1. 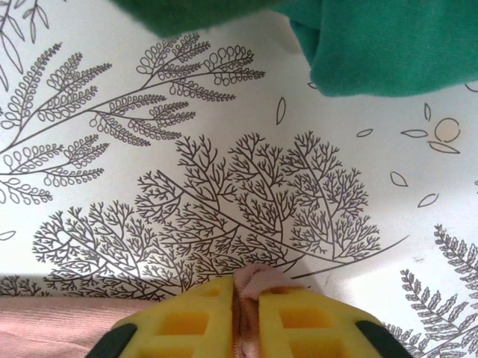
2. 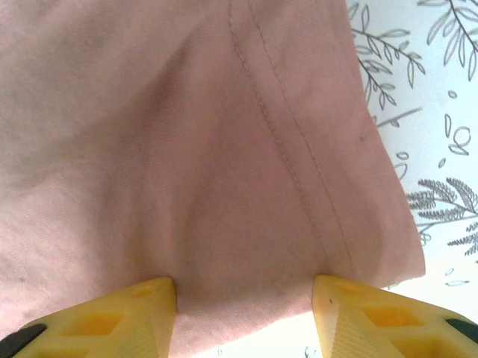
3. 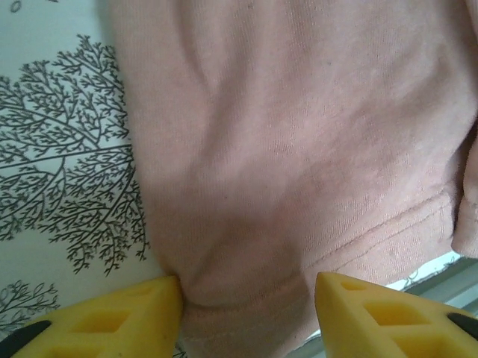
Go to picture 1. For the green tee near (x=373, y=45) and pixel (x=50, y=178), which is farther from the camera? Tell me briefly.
Pixel (x=50, y=178) sits farther back.

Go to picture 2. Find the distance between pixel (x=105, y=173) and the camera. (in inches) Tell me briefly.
3.3 inches from the camera.

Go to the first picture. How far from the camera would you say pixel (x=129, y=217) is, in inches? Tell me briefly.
3.5 inches.

